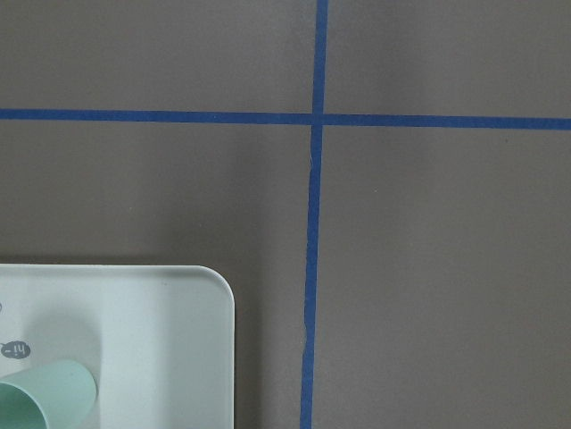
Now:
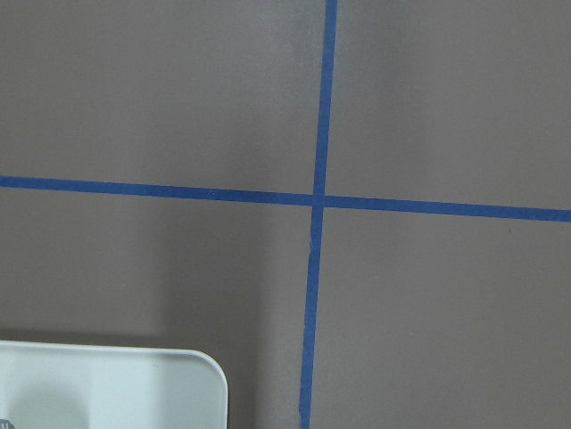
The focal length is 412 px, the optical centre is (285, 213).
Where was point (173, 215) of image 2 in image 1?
[177, 139]
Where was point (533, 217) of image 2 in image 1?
[529, 127]
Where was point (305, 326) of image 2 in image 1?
[308, 241]
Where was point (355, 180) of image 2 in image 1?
[353, 97]
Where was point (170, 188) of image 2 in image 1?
[173, 112]
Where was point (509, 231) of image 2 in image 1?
[506, 141]
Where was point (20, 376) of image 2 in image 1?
[34, 299]
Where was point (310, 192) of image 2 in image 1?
[310, 111]
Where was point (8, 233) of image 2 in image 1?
[18, 163]
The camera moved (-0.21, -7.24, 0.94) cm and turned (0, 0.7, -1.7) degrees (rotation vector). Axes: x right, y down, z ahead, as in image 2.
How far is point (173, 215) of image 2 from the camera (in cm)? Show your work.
In image 1: (177, 139)
Lens distortion: small
Without the rotation = (177, 139) rotated by (0, -0.7, 1.7) degrees = (174, 136)
Parallax in y = 136 - 215 = -79 px
Pixels from centre = 136 - 213 = -77 px
Depth = (focal length * move down - pixels from centre * move ahead) / parallax = (412 * (-7.24) - (-77) * 0.94) / (-79) = (-2982.88 - (-72.38)) / (-79) = -2910.5 / (-79) = 36.8 cm
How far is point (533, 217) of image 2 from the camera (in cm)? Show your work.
In image 1: (529, 127)
Lens distortion: small
Without the rotation = (529, 127) rotated by (0, -0.7, 1.7) degrees = (525, 135)
Parallax in y = 135 - 217 = -82 px
Pixels from centre = 135 - 213 = -78 px
Depth = (focal length * move down - pixels from centre * move ahead) / parallax = (412 * (-7.24) - (-78) * 0.94) / (-82) = (-2982.88 - (-73.32)) / (-82) = -2909.56 / (-82) = 35.5 cm
